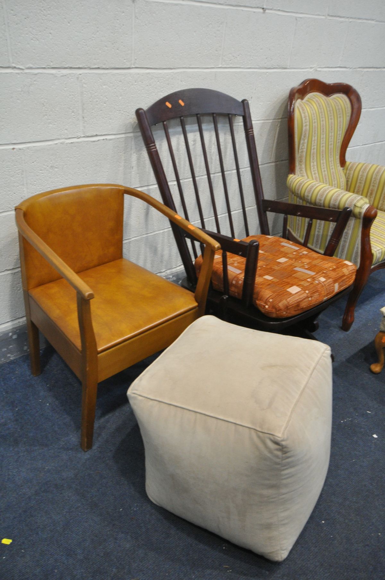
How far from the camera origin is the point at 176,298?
1.40m

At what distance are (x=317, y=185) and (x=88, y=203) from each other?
1035 millimetres

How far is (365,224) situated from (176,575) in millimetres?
1420

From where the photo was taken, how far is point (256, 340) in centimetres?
117

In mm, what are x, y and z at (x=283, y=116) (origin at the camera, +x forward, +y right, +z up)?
(2088, 459, 872)

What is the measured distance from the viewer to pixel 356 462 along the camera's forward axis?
1356 mm

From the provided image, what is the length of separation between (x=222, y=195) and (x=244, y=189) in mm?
156

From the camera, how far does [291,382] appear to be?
40.0 inches

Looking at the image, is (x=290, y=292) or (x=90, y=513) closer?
(x=90, y=513)

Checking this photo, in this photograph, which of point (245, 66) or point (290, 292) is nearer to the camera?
point (290, 292)

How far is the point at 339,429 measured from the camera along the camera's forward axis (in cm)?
147

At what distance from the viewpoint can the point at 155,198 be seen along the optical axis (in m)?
1.68

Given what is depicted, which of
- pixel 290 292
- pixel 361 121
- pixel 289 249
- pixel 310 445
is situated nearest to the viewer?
pixel 310 445

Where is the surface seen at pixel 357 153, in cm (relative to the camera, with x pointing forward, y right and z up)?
(268, 107, 89)

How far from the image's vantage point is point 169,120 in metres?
1.68

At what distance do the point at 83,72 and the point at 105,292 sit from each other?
744mm

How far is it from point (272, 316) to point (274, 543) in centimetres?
68

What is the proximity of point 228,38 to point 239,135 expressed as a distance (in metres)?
0.40

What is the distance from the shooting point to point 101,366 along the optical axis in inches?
47.1

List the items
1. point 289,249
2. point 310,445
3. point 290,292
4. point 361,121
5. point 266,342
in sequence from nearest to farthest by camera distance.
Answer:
point 310,445 → point 266,342 → point 290,292 → point 289,249 → point 361,121

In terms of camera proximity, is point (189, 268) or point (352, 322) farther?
point (352, 322)

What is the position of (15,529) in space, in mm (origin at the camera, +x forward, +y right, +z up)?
(1119, -478, -647)

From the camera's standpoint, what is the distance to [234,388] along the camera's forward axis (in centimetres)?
100
